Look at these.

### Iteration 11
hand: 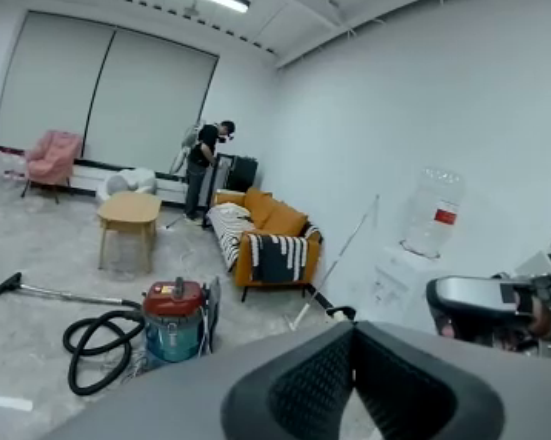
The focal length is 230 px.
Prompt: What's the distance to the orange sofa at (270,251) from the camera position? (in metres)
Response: Roughly 1.81 m

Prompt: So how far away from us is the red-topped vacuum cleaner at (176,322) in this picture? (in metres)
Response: Roughly 1.06 m


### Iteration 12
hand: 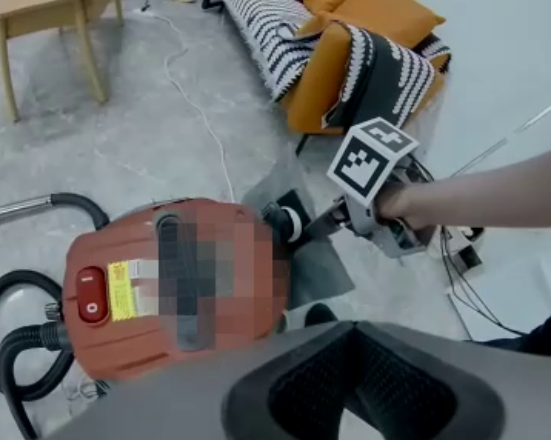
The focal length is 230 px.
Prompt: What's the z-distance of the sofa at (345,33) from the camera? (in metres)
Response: Roughly 0.53 m

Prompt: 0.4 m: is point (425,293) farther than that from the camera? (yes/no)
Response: Yes

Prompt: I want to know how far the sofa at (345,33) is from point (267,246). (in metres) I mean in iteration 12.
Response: Roughly 0.63 m

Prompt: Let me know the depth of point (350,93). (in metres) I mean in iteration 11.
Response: Roughly 1.95 m

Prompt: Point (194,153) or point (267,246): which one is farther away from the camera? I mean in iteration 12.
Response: Point (194,153)

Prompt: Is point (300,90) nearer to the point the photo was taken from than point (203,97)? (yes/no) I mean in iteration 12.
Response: Yes

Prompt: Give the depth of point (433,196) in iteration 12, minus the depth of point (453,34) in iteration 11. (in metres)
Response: -0.77 m

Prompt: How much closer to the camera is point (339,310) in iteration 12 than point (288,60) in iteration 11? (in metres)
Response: 2.52 m

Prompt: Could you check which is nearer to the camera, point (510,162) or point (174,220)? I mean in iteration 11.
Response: Point (510,162)

